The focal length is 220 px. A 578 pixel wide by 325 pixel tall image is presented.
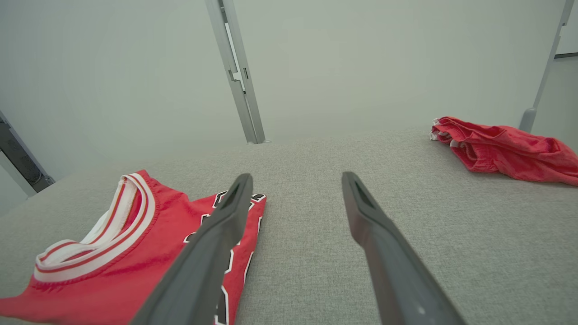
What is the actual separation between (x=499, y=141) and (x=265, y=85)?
0.643 meters

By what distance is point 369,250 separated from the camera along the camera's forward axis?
2.95 inches

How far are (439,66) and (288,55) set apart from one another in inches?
19.05

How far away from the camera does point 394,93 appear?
74.8 centimetres

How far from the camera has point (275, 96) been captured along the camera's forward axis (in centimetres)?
77.4

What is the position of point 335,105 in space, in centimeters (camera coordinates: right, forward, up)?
(16.8, 77.9, 19.1)

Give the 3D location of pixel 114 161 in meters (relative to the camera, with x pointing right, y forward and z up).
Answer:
(-0.450, 0.569, -0.005)

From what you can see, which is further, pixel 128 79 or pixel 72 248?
pixel 128 79

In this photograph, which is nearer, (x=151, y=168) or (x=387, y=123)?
(x=151, y=168)

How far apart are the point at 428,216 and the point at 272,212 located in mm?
180

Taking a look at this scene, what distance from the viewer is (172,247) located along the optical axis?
0.232 metres

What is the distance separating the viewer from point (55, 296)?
19.1cm

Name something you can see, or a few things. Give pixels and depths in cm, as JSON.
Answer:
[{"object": "garment", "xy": [113, 252], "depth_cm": 22.3}, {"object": "red cloth", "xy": [501, 148], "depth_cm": 26.6}]

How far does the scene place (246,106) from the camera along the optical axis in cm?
80.2

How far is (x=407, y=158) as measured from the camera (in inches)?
13.77

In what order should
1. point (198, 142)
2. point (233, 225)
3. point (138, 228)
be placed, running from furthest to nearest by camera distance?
point (198, 142) > point (138, 228) > point (233, 225)

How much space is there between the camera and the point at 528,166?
26.4 cm

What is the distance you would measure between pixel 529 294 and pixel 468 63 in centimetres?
77.2
